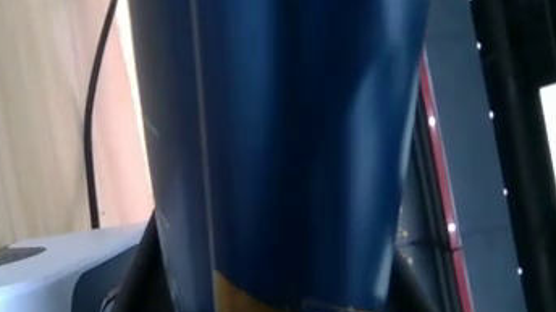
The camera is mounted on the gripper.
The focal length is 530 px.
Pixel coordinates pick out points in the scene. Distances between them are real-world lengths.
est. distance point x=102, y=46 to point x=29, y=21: 123 mm.
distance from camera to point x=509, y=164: 2394 mm.
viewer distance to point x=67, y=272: 105 mm.
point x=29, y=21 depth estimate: 269 mm.
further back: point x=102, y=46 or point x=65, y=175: Point x=102, y=46.
